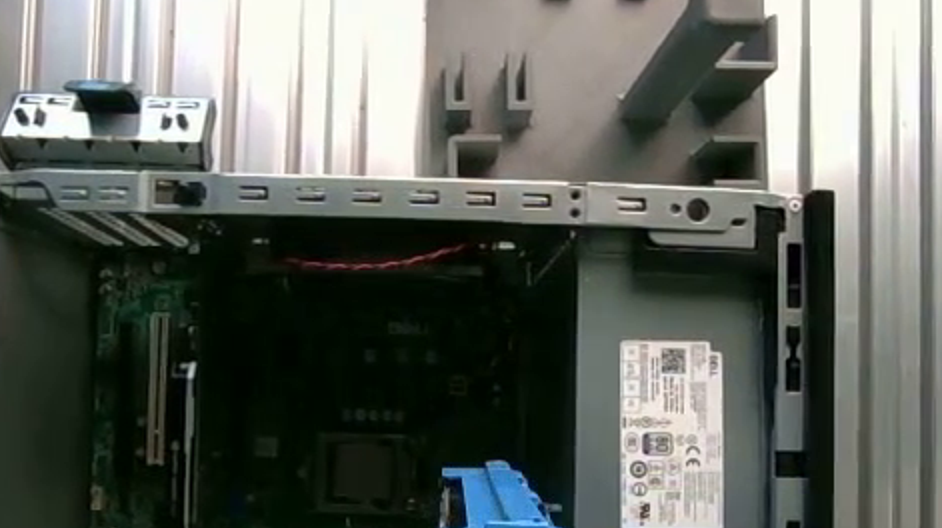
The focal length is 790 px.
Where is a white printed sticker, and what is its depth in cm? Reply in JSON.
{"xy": [673, 381], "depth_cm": 32.3}
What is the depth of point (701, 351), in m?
0.324
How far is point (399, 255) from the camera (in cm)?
34.5
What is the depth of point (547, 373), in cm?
40.0
